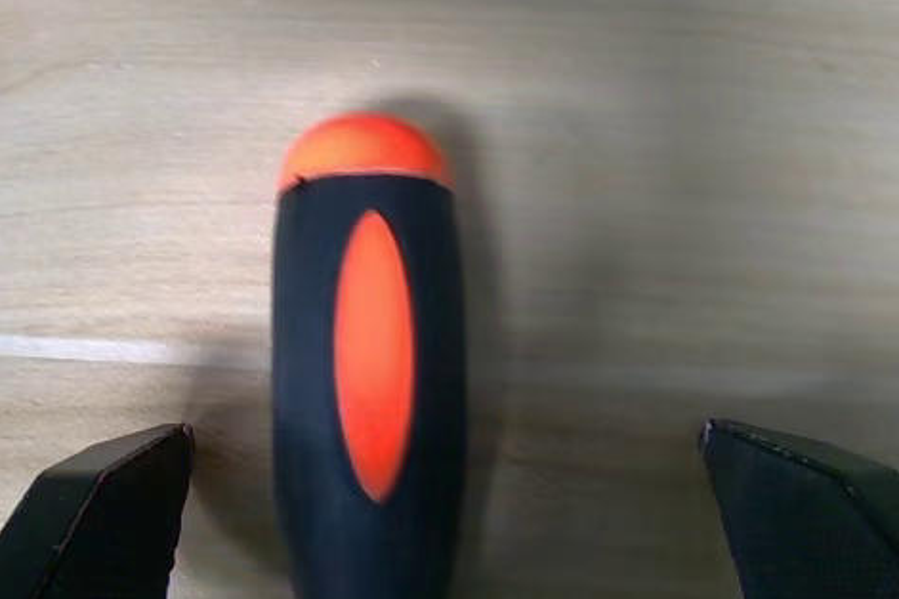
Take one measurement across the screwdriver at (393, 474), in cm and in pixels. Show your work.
Real size ≈ 2.3 cm
Edge pixels: (275, 474), (462, 474)
Size in the image = 462 − 275 = 187 px
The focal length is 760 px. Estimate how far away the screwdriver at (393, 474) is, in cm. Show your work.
Distance from the camera = focal length × real size / size in the image = 760 × 2.3 / 187 = 9.3 cm
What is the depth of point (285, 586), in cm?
10.5
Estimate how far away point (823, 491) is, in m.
0.07
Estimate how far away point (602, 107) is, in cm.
11.5
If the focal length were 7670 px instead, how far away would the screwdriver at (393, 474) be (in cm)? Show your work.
Distance from the camera = focal length × real size / size in the image = 7670 × 2.3 / 187 = 94.3 cm
